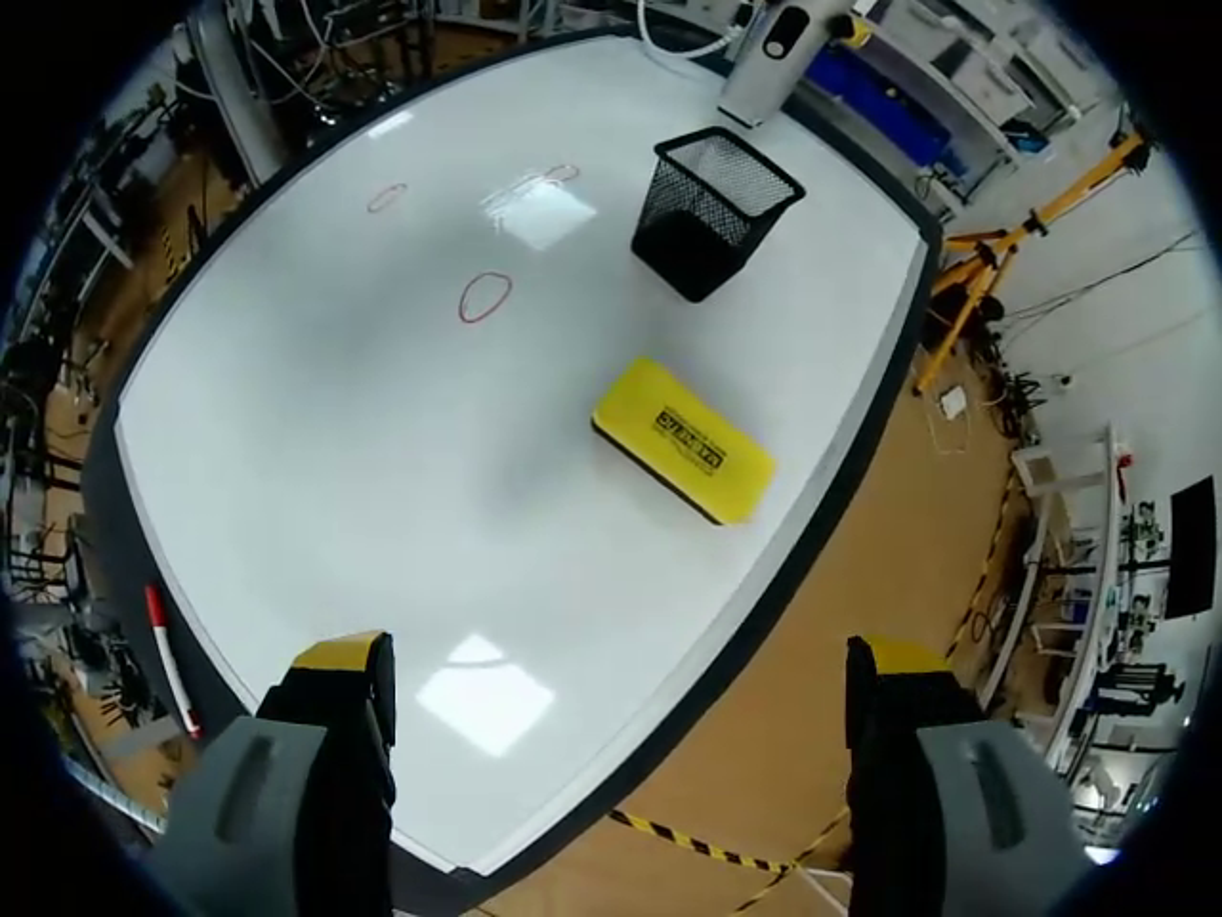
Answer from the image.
(1) How far is the cup @ column 711, row 209 located from the eraser @ column 682, row 440 (millimeters)?
Solution: 137
(2) For my lab report, what is the width of the eraser (millimeters)?
Solution: 53
(3) What is the depth value of the cup (millimeters)?
Solution: 191
(4) Need to know how long the eraser is before moving on. (in millimeters)
Solution: 111
